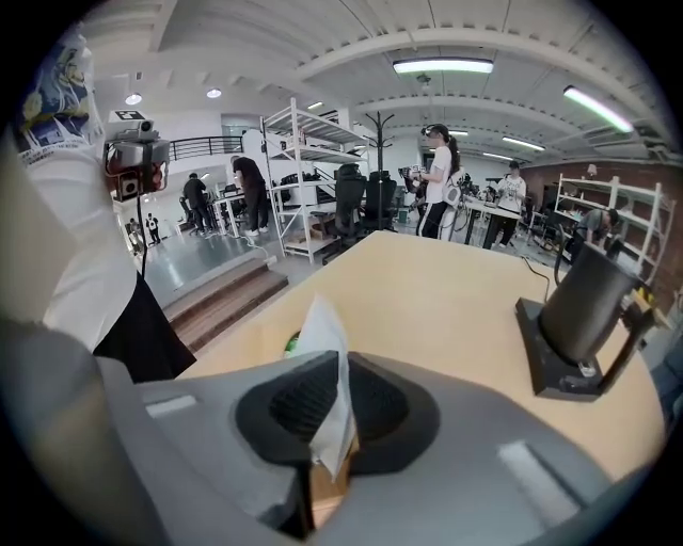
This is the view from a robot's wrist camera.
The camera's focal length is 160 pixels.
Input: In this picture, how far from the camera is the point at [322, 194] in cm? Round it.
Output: Maybe 549 centimetres.
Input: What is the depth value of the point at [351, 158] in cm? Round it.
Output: 240 centimetres, roughly.
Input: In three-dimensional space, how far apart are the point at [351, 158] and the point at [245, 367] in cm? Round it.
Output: I get 304 centimetres.
